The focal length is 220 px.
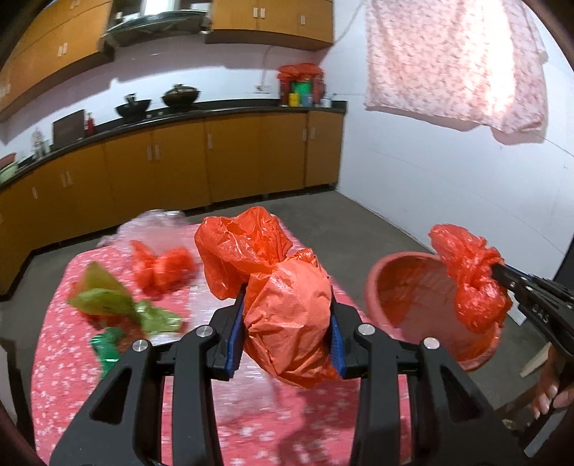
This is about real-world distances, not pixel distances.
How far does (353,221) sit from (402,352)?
1599 millimetres

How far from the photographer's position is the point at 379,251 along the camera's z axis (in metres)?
1.28

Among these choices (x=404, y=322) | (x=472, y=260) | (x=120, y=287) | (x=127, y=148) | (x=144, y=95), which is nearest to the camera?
(x=472, y=260)

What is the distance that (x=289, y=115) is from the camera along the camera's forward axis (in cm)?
153.0

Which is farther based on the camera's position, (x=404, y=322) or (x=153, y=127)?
(x=153, y=127)

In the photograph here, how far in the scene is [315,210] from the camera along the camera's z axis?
5.634 feet

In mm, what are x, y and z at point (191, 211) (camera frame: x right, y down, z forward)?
(-760, -171, 1641)

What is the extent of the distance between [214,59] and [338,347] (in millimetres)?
2255

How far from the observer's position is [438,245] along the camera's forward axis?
0.756ft

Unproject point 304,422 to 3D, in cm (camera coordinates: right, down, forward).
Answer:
(1.8, 18.7, 15.8)

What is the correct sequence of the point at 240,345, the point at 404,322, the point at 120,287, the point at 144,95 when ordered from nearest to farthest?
the point at 240,345 < the point at 120,287 < the point at 404,322 < the point at 144,95

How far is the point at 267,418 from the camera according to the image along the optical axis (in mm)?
161

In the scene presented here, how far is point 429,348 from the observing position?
2.24 inches

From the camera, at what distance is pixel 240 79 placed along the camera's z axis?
1686 millimetres

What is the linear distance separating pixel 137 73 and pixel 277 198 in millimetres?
1791

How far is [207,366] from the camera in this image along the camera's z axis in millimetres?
60

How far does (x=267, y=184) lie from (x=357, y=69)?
1259 millimetres

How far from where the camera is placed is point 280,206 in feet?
5.82

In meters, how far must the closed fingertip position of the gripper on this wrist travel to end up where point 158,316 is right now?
0.20

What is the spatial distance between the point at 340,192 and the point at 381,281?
175.4 centimetres

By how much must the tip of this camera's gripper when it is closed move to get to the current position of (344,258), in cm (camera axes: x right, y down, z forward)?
(33.1, 11.2, 108.8)

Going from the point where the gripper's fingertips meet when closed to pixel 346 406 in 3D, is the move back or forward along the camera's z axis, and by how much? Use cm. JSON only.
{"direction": "forward", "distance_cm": 3.9}

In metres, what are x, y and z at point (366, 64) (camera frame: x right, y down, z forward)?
(0.629, -1.319, 1.277)

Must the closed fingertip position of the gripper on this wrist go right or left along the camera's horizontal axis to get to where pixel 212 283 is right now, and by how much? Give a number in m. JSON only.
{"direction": "left", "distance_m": 0.042}

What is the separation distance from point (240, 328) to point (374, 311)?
9.94 inches

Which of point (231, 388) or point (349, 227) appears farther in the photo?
point (349, 227)

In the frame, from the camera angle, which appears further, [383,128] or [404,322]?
[383,128]
